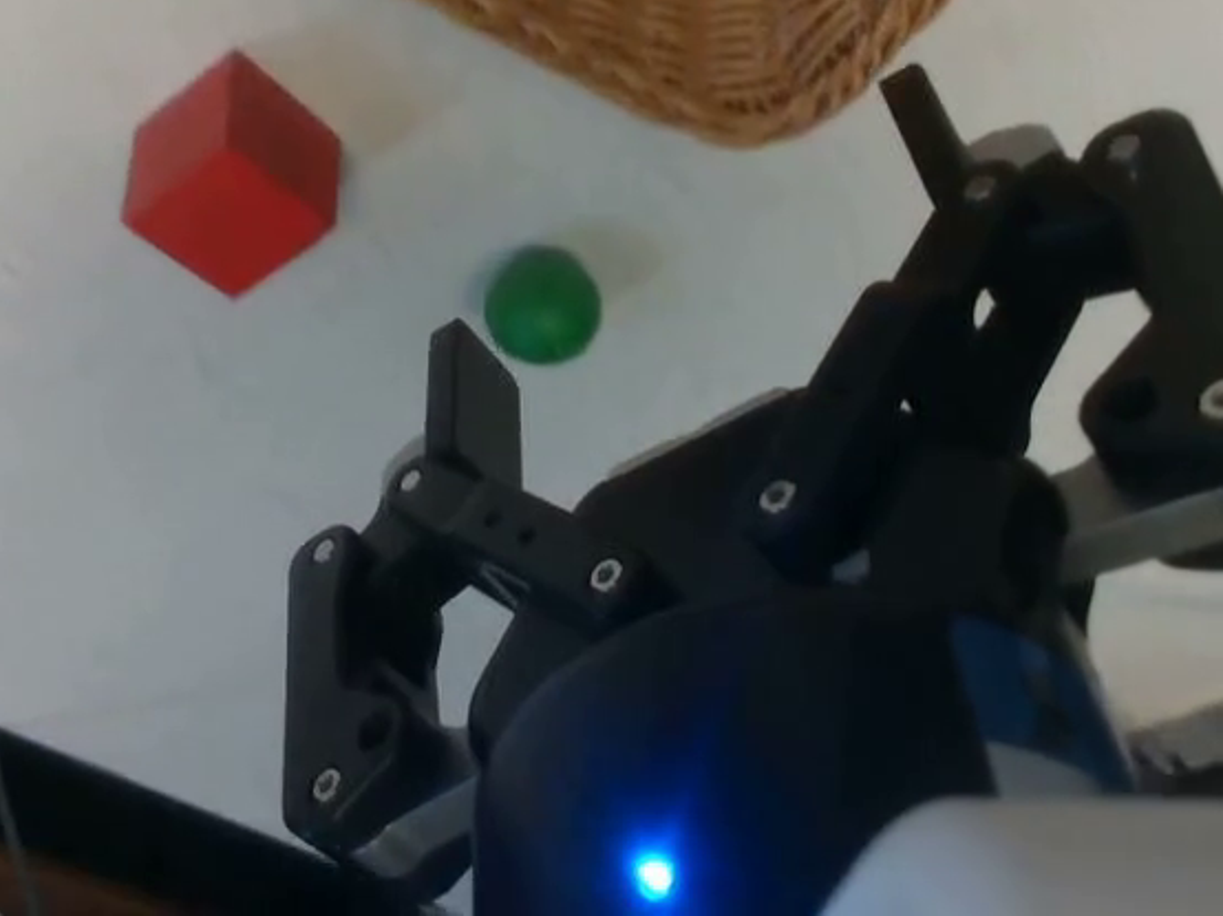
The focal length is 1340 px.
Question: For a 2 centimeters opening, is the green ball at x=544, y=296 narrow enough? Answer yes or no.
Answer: no

